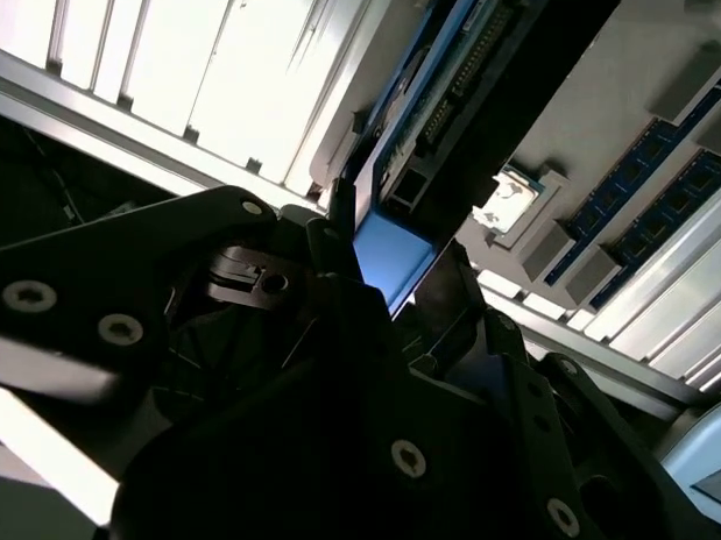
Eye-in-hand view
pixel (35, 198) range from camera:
1.167 m.
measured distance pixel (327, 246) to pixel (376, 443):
0.057 m.
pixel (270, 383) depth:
0.077 m.
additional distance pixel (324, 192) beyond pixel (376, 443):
0.220 m.
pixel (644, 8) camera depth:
0.227 m.
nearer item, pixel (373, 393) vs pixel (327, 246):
Pixel (373, 393).
